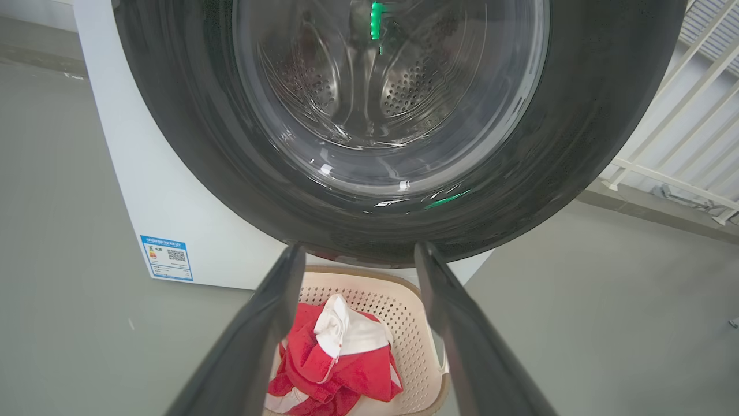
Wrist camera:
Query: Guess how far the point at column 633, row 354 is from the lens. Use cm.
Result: 80.0 cm
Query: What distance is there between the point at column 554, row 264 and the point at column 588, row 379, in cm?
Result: 42.7 cm
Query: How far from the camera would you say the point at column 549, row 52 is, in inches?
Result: 11.4 in
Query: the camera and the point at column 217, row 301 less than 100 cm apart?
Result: yep
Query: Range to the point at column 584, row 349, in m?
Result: 0.747 m
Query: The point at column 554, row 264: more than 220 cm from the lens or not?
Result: nope
